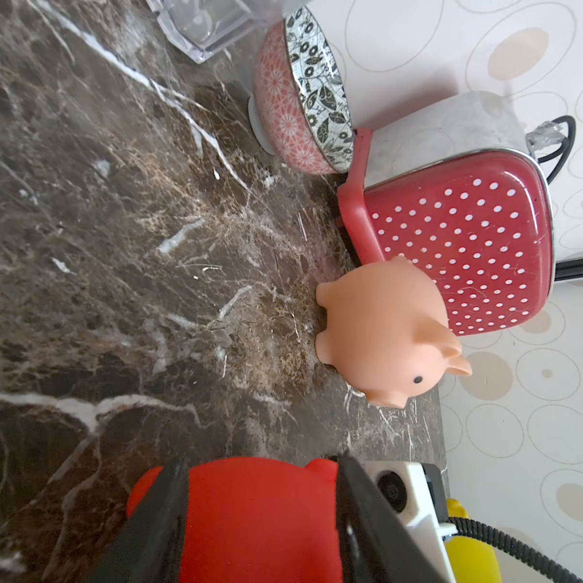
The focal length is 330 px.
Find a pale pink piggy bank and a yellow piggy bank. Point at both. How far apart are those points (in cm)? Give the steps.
Pale pink piggy bank: at (383, 327), depth ≈ 25.8 cm
Yellow piggy bank: at (471, 554), depth ≈ 30.1 cm
Offset in the image plane ≈ 22.4 cm
Depth offset = 30.1 - 25.8 = 4.3 cm
Distance = sqrt(offset in the image plane^2 + depth offset^2) = sqrt(22.4^2 + 4.3^2) = 22.8 cm
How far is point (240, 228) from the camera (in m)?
0.234
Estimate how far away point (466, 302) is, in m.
0.404
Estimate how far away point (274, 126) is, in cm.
23.3
